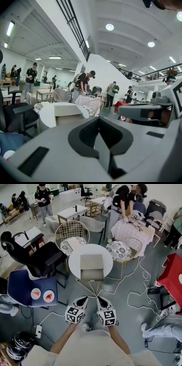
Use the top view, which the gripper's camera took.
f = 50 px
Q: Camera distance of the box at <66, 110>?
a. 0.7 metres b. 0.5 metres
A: b
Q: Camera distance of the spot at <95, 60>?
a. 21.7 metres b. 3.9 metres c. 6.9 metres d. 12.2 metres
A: b
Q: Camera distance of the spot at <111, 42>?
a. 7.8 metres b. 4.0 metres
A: b
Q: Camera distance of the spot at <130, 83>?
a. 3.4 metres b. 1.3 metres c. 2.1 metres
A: a
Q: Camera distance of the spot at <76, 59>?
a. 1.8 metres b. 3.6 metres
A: b
